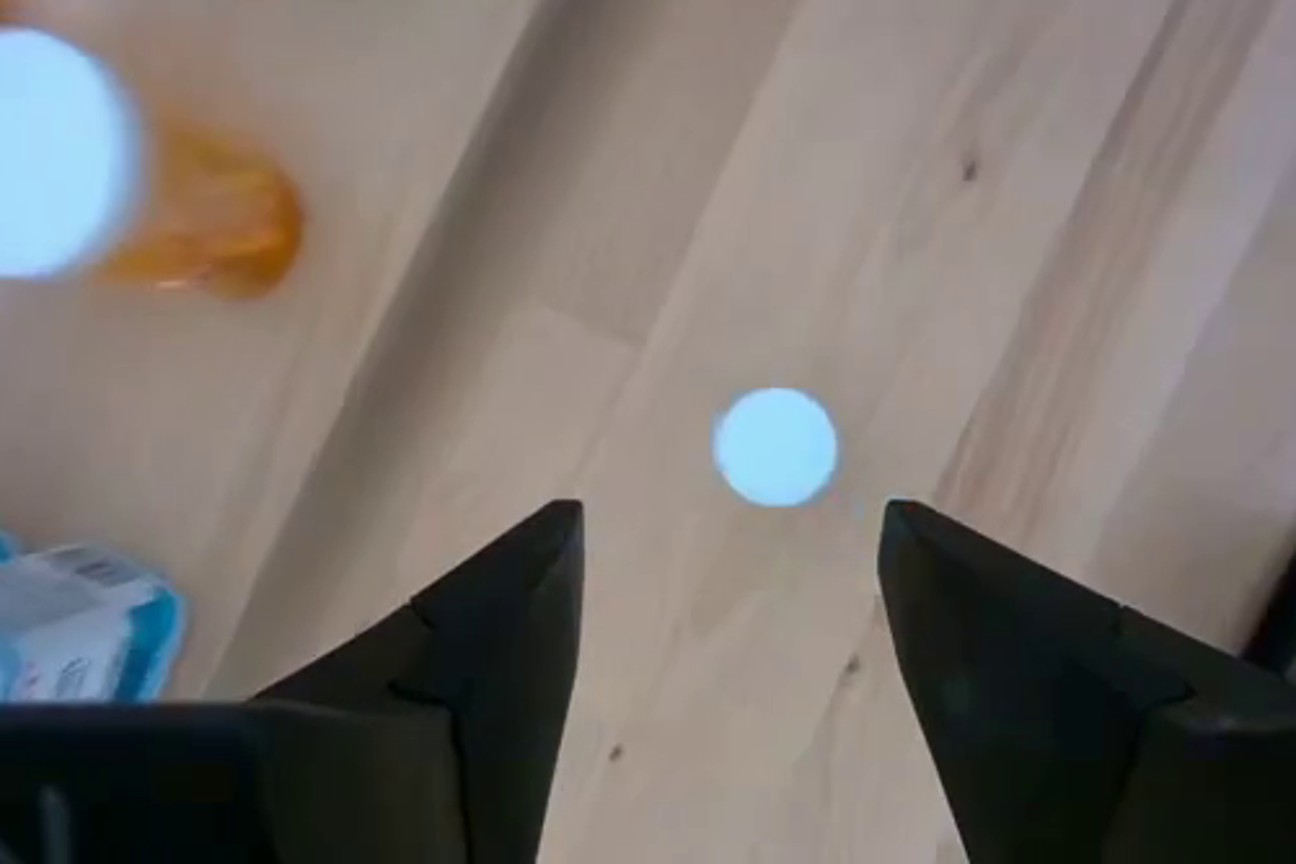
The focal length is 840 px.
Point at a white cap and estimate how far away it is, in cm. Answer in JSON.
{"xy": [16, 143], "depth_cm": 14.8}
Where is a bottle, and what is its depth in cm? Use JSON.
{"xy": [58, 187], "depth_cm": 14.8}
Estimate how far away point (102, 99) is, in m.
0.147
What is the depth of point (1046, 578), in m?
0.082
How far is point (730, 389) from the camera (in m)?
0.245
